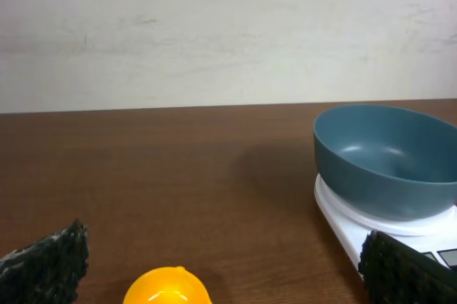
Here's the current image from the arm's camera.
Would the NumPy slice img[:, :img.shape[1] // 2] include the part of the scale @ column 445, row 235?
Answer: no
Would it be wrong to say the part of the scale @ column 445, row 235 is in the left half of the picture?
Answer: yes
